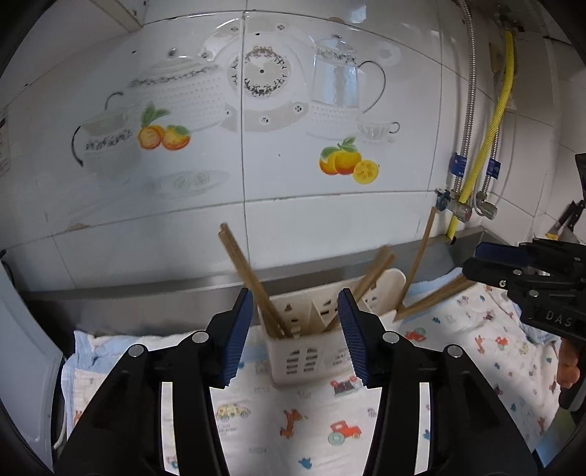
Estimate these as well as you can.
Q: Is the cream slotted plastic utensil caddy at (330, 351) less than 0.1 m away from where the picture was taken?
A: Nope
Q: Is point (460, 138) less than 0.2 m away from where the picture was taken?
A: Nope
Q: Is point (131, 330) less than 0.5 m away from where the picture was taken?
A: Yep
